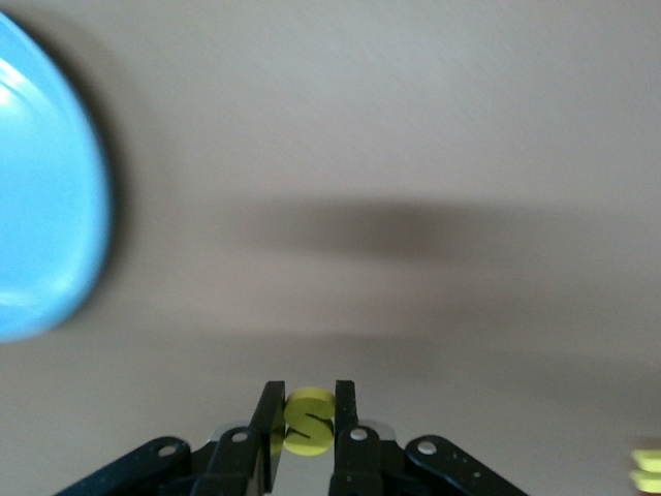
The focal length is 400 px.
* **the spot at pixel [511, 187] camera distance (inches):** 8.1
* **the spot at pixel [544, 313] depth estimate (inches):** 8.7
* **the spot at pixel [362, 405] camera range (inches):** 9.9
